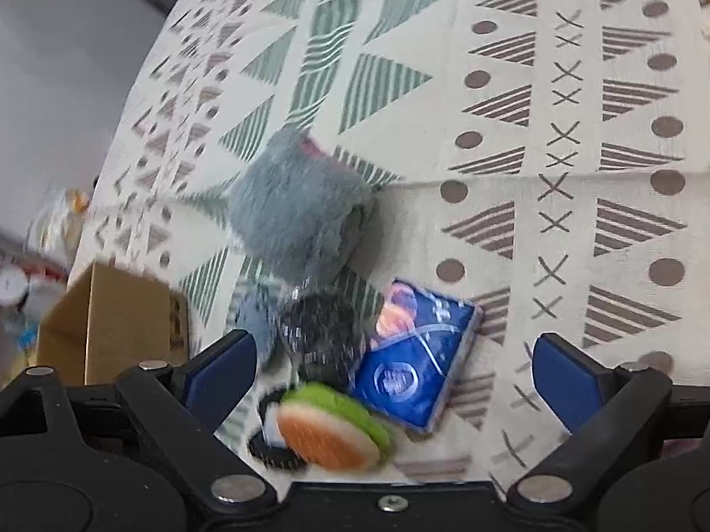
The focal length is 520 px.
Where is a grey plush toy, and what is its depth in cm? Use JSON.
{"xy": [302, 207], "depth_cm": 28.1}
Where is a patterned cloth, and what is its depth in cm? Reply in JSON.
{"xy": [484, 24], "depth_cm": 35.7}
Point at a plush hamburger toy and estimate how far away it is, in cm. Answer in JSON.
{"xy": [321, 422], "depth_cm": 25.3}
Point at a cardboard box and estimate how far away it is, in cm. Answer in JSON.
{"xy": [115, 320], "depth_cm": 36.6}
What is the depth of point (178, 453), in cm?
6.2
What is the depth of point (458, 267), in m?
0.297
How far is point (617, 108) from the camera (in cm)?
28.0
